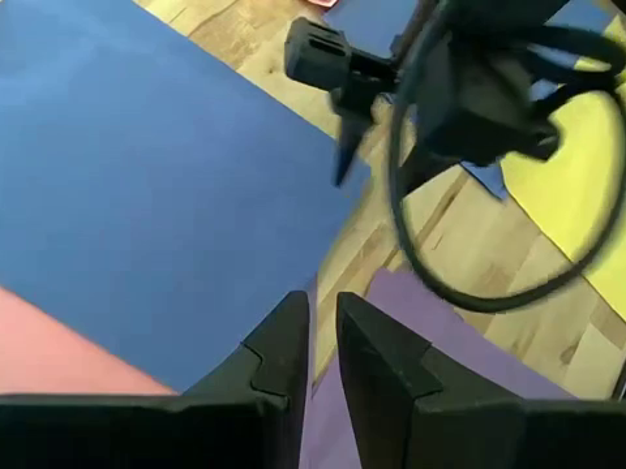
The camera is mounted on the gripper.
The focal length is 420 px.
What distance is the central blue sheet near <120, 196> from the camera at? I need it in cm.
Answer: 29.5 cm
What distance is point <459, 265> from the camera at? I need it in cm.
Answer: 38.5 cm
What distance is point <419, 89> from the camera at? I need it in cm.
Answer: 23.4 cm
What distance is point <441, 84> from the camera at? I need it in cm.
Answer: 21.3 cm
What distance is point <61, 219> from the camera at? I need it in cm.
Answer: 27.7 cm
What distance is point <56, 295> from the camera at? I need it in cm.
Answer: 26.7 cm
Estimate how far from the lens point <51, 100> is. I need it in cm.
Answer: 29.2 cm
